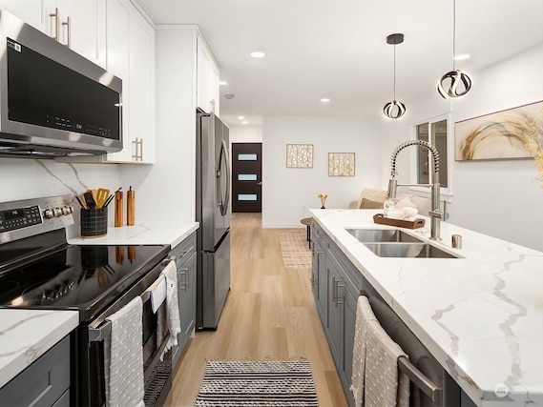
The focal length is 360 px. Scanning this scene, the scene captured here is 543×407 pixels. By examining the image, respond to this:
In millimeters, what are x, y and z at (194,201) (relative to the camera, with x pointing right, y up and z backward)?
(-596, 15, -2729)

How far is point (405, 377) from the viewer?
93cm

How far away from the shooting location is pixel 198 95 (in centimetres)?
288

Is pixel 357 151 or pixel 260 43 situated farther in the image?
pixel 357 151

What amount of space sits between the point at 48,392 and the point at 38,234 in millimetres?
1030

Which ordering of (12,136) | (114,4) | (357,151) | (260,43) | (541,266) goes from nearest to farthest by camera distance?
(12,136) → (541,266) → (114,4) → (260,43) → (357,151)

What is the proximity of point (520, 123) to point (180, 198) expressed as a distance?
3.53 metres

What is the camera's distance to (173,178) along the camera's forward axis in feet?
8.92

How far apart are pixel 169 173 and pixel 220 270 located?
0.95 meters

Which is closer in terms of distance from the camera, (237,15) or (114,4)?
(114,4)

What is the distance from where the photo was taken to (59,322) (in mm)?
933

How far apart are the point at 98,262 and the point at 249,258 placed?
373 centimetres

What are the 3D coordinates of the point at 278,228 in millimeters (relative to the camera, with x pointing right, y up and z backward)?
(141, -551, -7939)

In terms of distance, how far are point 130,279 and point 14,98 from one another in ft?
2.39

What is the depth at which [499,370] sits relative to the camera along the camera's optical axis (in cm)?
69

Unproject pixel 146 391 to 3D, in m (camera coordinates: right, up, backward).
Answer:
(-0.53, -0.80, -1.51)

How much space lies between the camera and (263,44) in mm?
3296

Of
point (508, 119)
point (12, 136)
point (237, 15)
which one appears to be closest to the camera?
point (12, 136)

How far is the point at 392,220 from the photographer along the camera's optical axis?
2485 mm

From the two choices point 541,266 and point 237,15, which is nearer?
point 541,266

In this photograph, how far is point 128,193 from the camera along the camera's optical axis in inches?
99.9

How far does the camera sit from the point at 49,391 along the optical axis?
89cm

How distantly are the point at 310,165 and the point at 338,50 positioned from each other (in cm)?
449
